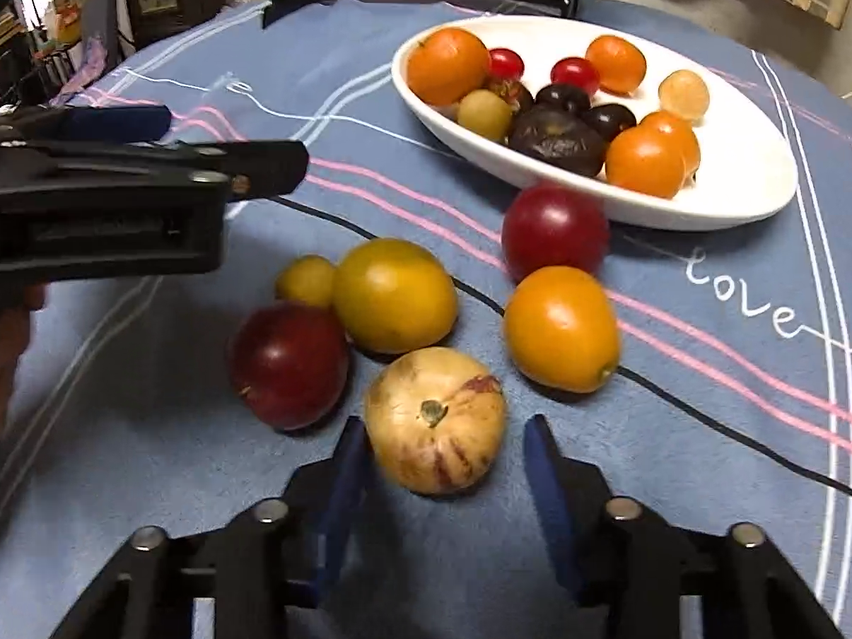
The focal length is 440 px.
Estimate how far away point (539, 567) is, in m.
0.107
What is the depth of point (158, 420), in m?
0.130
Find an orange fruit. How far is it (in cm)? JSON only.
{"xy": [561, 326], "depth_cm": 12.0}
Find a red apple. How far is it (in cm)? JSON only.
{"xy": [288, 364], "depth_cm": 11.2}
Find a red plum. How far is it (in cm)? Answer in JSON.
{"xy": [553, 230], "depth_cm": 14.3}
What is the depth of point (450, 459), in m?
0.105
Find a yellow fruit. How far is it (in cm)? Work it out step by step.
Location: (394, 294)
Endpoints: (337, 313), (449, 276)
Apparent span = √((449 − 337)² + (313 − 276)²) = 118 px
Real span ≈ 3.7 cm
Depth = focal length × real span ÷ apparent span = 440 × 3.7 ÷ 118 = 13.8 cm
